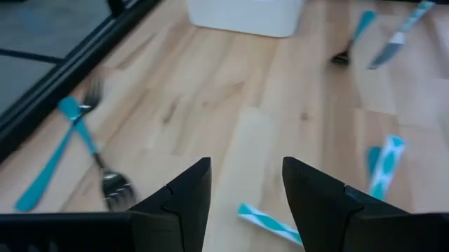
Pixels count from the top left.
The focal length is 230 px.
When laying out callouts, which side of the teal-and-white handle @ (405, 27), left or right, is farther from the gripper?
right
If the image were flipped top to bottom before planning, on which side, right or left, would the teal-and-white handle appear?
right
